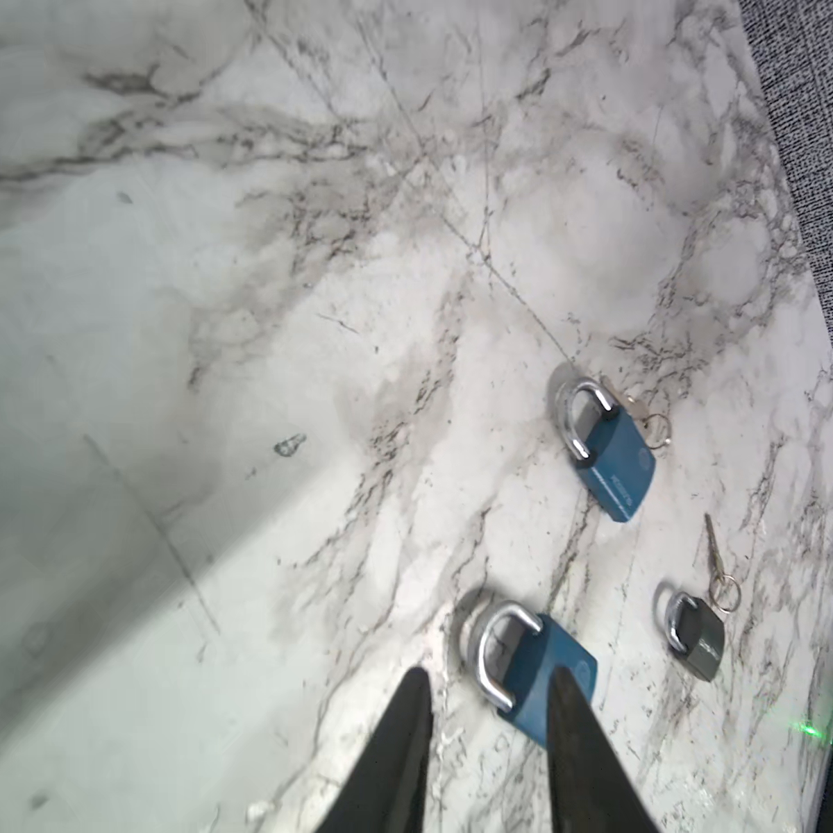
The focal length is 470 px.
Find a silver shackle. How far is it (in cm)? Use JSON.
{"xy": [584, 383], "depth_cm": 20.2}
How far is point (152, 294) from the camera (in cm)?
11.6
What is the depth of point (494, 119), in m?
0.19
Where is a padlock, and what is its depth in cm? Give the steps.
Location: (546, 649)
Opposite edges: (492, 703), (563, 629)
Size in the image = √((563 − 492)² + (703 − 629)²) = 103 px
Physical size ≈ 3.6 cm
Distance from the camera = focal length × physical size / size in the image = 470 × 3.6 / 103 = 16.4 cm
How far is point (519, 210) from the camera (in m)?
0.20
